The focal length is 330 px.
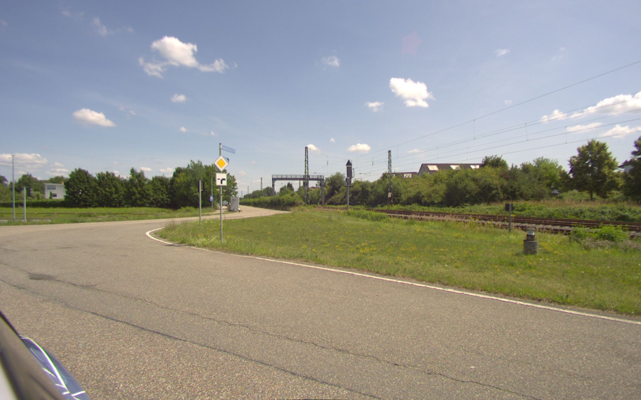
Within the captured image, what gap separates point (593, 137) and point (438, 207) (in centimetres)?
1960

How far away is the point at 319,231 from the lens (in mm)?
17726

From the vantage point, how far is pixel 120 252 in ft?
30.7

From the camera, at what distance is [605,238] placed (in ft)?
41.1

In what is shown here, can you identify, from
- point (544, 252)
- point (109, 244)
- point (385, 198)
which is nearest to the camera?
point (544, 252)

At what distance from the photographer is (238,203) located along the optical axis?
58.5 meters

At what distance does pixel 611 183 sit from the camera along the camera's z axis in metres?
37.1

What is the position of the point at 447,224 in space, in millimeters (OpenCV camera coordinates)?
(8519, 1590, 21425)

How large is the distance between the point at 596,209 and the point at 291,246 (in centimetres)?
3115

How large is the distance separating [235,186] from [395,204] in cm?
3660

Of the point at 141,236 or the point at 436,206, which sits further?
the point at 436,206

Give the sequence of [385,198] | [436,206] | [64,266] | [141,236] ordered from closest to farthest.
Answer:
1. [64,266]
2. [141,236]
3. [436,206]
4. [385,198]

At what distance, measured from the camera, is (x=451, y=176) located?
195ft

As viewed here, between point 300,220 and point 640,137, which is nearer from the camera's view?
point 300,220

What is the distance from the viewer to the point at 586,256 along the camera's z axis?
9.46 meters

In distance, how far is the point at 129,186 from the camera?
79872 millimetres

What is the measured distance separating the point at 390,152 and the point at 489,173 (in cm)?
1763

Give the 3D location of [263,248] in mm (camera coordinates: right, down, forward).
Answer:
(-1496, 1386, 9530)

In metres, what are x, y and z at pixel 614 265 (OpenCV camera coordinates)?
(7.09, 1.54, 7.90)

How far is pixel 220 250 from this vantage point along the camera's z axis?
32.5ft

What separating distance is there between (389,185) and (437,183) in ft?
36.4

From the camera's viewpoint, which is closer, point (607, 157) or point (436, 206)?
point (607, 157)

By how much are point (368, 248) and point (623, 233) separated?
9611 millimetres
